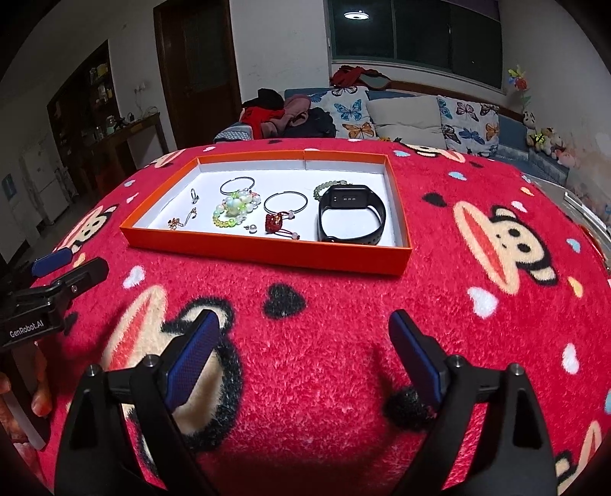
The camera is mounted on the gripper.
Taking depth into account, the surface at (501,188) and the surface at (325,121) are 129 centimeters apart.
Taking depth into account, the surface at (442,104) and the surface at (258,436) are 198 centimeters apart.
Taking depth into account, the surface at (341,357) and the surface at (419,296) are 8 centimeters apart.
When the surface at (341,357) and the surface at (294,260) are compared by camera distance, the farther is the surface at (294,260).
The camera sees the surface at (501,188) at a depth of 28 centimeters.
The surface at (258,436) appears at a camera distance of 9 centimeters.
